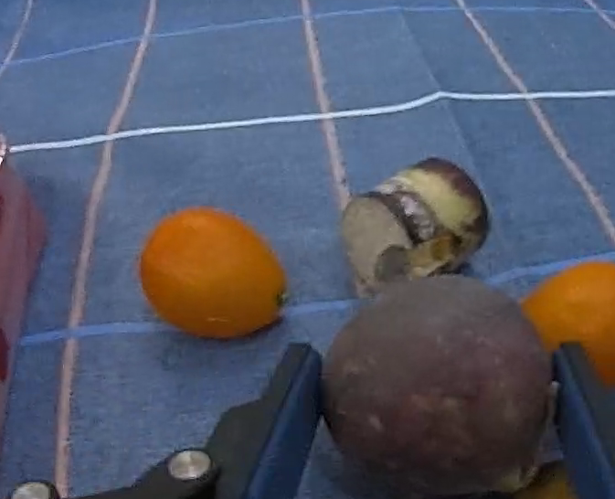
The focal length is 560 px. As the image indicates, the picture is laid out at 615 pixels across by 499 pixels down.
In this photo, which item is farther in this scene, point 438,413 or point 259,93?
point 259,93

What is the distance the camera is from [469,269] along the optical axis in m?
0.17

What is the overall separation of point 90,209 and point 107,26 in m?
0.15

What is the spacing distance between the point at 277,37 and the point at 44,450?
0.706ft

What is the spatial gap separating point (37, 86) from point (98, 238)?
0.13 metres

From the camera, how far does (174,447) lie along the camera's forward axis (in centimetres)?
13.6

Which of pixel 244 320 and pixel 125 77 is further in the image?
pixel 125 77

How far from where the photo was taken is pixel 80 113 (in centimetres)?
23.7

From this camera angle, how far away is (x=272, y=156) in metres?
0.21

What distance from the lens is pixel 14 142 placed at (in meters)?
0.23

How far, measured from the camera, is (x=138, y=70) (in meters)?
0.26

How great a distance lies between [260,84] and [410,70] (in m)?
0.07

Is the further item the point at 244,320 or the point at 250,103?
the point at 250,103

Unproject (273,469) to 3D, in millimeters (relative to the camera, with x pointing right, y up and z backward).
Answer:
(-7, -36, -87)

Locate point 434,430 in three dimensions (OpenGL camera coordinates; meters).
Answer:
(0.021, -0.032, -0.094)

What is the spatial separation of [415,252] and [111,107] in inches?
6.45

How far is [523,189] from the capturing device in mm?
186

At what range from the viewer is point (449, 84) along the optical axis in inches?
9.12

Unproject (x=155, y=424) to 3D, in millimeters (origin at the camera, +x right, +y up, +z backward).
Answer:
(-42, -46, -140)

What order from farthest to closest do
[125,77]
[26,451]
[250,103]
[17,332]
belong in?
[125,77], [250,103], [17,332], [26,451]

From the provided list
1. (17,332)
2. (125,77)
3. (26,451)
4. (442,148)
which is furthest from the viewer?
(125,77)

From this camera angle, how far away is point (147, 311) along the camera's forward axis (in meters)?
0.16

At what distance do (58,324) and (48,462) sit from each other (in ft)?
0.15
